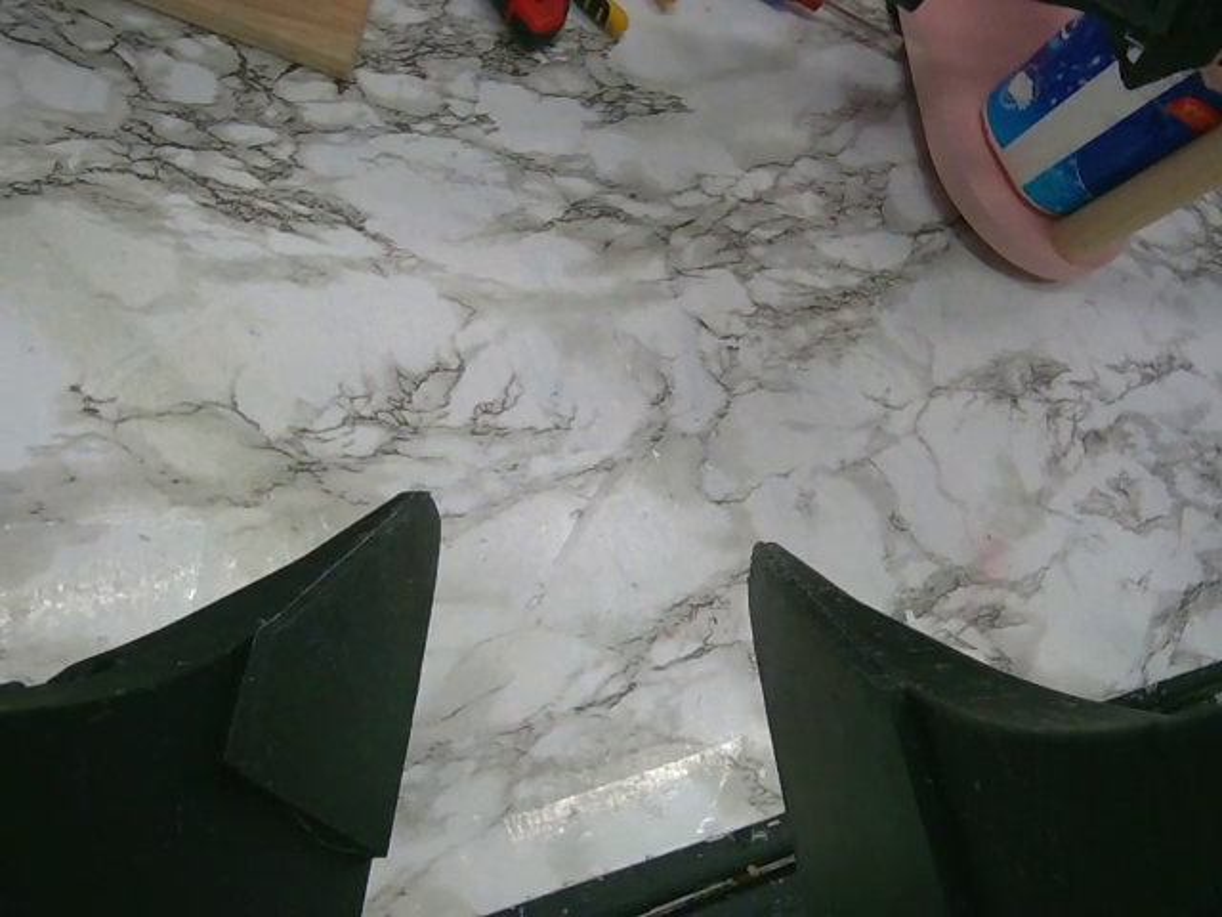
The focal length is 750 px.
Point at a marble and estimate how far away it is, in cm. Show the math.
Pixel: (652, 297)
Edge pixels: (610, 46), (610, 868)
Size in pixels = 868 − 46 = 822 px
Actual size ≈ 41.8 cm
Depth = focal length × actual size / size in pixels = 750 × 41.8 / 822 = 38.1 cm
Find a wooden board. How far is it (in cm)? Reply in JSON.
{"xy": [316, 33], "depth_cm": 33.7}
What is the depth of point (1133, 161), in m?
0.431
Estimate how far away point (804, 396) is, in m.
0.409
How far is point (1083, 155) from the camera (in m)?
0.442
